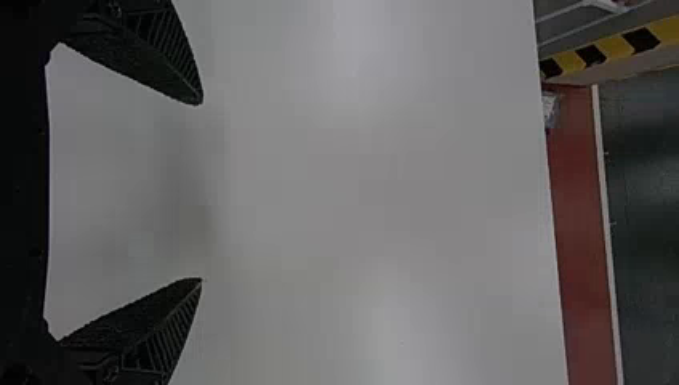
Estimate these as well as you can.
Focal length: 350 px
<question>Give the depth of the spot at (x=375, y=300) relative to the camera.
A: 79.0 inches
B: 21.4 inches
C: 11.1 inches
D: 41.1 inches</question>
<answer>C</answer>
<question>distance the spot at (x=369, y=286) and the spot at (x=583, y=24)
A: 78.8 inches
B: 21.1 inches
C: 40.8 inches</question>
<answer>A</answer>
<question>How much distance separates the camera from the spot at (x=559, y=53)?
A: 203.4 inches
B: 119.4 inches
C: 41.2 inches
D: 70.2 inches</question>
<answer>D</answer>
